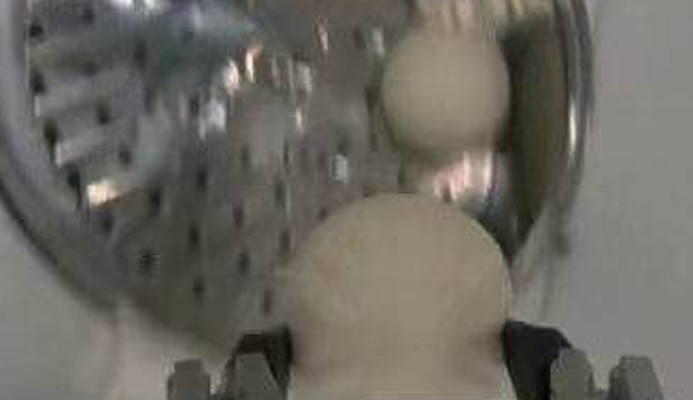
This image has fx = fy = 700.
The perforated floor @ [151, 75] is at a depth of 338 mm.
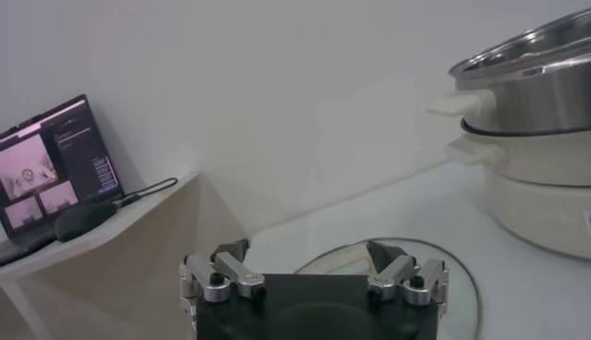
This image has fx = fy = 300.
The laptop @ [55, 161] is at a depth of 742 mm.
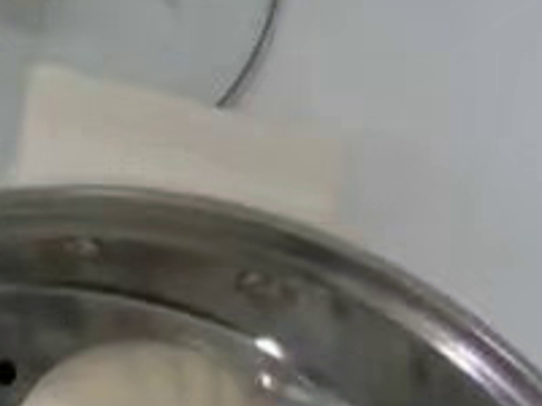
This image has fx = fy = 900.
The spot at pixel [516, 296] is at a depth of 493 mm.
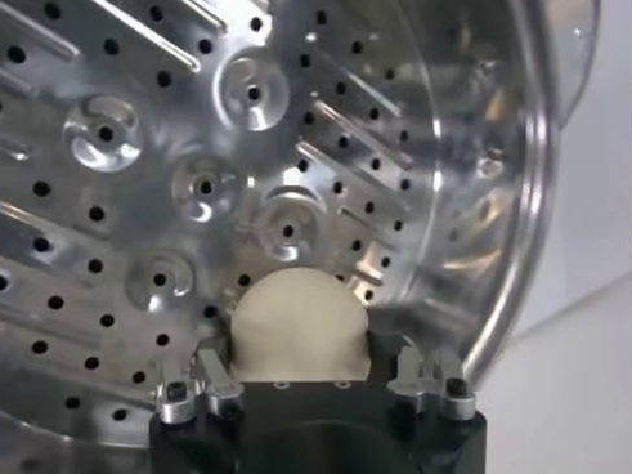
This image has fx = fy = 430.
The perforated floor @ [126, 193] is at a depth of 191 mm.
